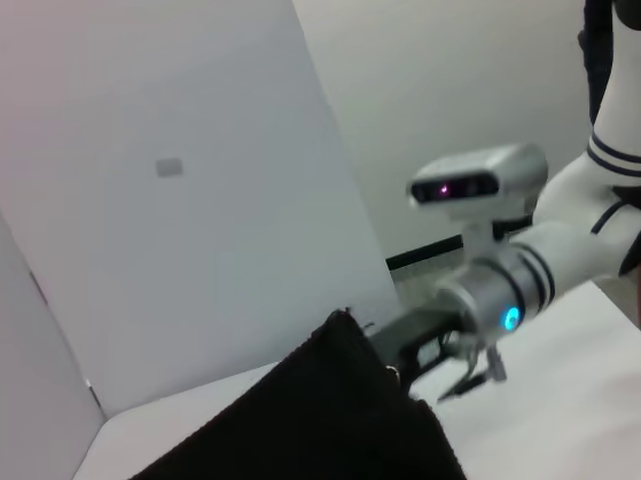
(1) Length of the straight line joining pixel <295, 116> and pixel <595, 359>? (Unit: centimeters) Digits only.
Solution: 41.2
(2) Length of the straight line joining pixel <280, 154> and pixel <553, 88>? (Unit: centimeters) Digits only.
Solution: 207.1
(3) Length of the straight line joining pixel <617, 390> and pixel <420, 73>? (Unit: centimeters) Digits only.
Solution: 212.0
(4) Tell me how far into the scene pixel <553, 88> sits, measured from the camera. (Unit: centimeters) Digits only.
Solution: 262.7
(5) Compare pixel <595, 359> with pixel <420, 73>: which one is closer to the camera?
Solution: pixel <595, 359>
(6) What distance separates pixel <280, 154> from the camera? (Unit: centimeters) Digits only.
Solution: 82.1
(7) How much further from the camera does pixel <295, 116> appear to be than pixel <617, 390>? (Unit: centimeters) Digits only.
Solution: 24.3
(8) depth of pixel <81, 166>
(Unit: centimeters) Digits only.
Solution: 80.9
